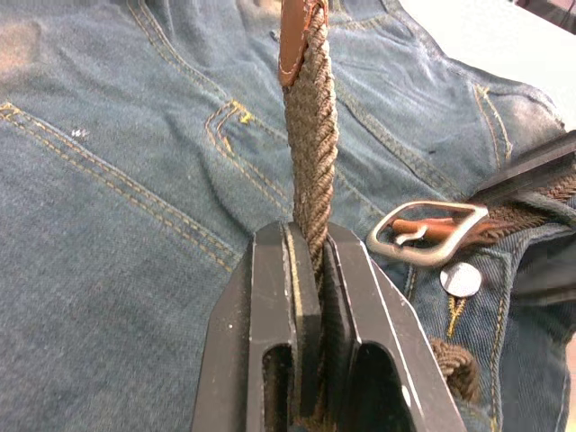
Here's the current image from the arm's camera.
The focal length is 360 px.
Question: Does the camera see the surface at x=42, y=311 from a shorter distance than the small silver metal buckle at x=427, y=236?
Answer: Yes.

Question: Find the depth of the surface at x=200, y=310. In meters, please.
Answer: 0.135 m.

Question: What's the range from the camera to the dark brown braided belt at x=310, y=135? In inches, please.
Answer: 3.3 in.

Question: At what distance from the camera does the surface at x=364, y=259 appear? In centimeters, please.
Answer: 7.1 cm.

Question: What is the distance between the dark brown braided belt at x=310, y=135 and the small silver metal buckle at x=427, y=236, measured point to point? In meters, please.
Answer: 0.094 m.

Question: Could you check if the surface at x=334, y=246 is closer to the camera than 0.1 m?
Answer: Yes.

